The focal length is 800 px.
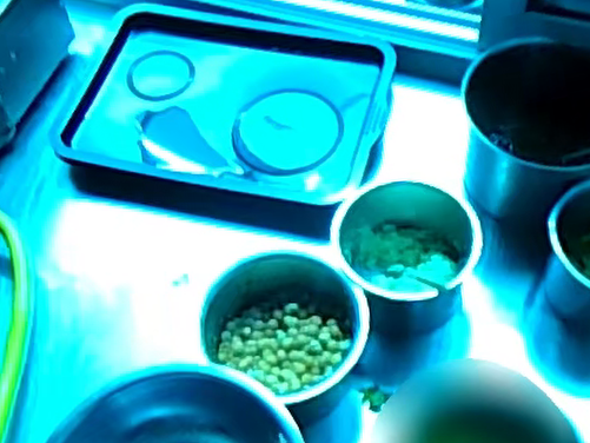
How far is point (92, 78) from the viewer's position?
2.802 feet

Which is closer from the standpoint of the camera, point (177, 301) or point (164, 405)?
point (164, 405)

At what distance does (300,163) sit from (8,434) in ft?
1.154

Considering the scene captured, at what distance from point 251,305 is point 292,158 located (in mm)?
168

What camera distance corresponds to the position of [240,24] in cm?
89.4

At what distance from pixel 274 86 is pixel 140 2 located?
0.705 feet

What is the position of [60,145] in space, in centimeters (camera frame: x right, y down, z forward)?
(-22.7, -7.4, 79.1)

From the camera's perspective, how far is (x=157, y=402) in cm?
53.5

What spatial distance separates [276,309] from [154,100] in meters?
0.283

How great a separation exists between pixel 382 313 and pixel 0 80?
438 millimetres

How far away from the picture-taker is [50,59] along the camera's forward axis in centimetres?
87.2

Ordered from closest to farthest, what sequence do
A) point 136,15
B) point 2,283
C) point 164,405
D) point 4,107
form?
point 164,405, point 2,283, point 4,107, point 136,15

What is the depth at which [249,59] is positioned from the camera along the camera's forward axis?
865 millimetres

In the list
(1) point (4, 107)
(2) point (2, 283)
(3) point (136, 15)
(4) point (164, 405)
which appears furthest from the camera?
(3) point (136, 15)

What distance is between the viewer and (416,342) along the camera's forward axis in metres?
0.684

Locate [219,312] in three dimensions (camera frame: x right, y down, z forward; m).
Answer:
(-0.060, 0.073, 0.646)

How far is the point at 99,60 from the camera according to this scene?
876mm

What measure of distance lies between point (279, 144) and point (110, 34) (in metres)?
0.259

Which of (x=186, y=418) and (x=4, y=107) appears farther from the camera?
(x=4, y=107)

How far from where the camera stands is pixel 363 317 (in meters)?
0.611

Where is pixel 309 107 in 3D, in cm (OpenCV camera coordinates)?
(1.5, -11.6, 81.6)

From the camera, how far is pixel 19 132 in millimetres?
835

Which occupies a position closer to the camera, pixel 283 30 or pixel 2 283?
pixel 2 283
